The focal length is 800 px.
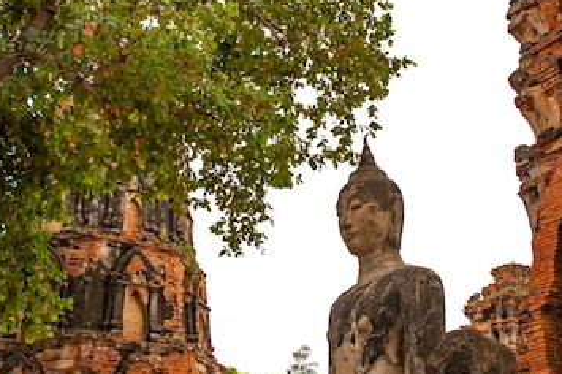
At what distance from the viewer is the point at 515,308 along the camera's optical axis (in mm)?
20760

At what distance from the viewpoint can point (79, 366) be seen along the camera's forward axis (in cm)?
2205

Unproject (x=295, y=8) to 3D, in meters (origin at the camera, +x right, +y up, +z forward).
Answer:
(0.16, 1.98, 8.97)

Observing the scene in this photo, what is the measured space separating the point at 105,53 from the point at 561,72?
296 inches

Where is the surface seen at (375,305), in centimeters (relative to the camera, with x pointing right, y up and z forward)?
(65, -81, 545)

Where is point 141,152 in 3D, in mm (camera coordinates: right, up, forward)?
(-1346, 330, 7974)

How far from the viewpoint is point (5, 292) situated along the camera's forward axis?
8.57 meters

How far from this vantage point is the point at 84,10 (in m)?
6.57

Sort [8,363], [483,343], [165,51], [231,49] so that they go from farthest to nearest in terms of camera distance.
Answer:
[8,363]
[231,49]
[165,51]
[483,343]

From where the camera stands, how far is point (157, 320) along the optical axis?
23862mm

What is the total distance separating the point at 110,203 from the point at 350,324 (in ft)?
66.3

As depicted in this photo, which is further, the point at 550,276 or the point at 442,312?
the point at 550,276

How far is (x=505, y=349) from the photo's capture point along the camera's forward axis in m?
3.78

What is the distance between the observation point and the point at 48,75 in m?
6.73

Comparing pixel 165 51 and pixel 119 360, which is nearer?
pixel 165 51

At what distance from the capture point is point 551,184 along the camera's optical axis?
1034cm

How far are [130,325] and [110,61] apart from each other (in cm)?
1769

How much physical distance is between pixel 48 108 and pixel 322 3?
11.2ft

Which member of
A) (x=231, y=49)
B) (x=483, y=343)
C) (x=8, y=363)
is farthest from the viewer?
(x=8, y=363)

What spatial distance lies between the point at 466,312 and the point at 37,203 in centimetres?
1610

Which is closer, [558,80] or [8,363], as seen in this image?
[558,80]

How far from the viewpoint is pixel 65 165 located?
27.4ft

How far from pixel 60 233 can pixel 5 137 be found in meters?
16.0
